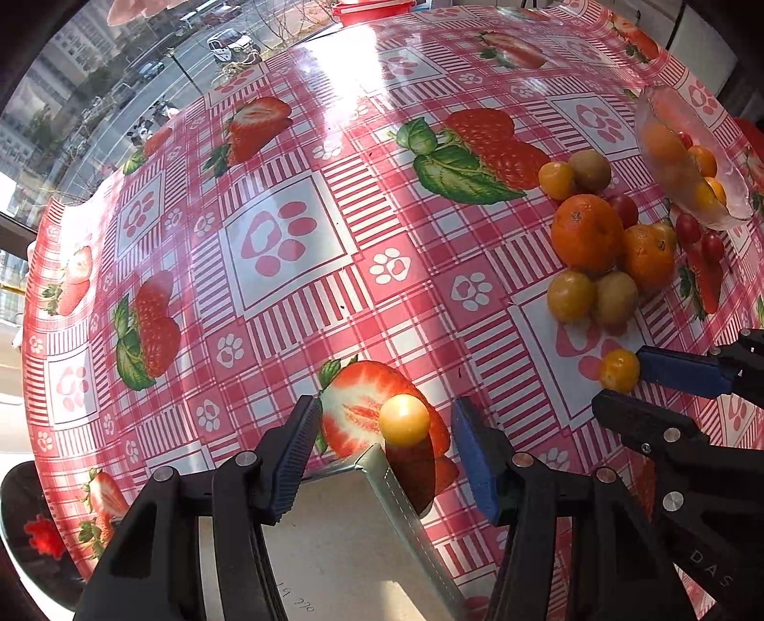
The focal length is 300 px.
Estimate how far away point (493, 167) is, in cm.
14.5
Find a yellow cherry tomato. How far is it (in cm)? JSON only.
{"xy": [404, 417], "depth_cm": 11.1}
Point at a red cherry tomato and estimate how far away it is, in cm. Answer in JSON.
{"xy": [621, 203], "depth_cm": 11.2}
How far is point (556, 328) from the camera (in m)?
0.125
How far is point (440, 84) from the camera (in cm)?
16.5
